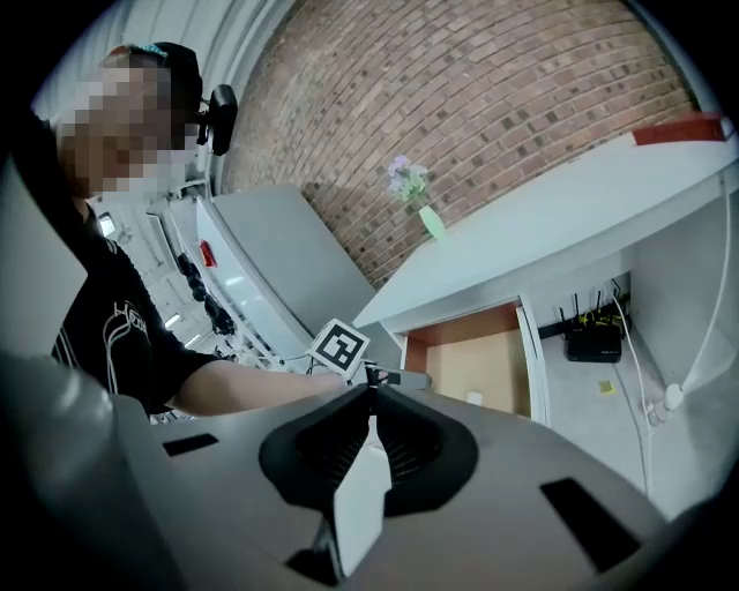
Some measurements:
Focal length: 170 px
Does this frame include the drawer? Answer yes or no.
Yes.

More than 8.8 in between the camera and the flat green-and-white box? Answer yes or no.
There isn't a flat green-and-white box in this view.

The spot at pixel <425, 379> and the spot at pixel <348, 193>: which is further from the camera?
The spot at pixel <348, 193>.

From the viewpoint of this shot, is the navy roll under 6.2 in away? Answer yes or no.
The camera can't see the navy roll from here.

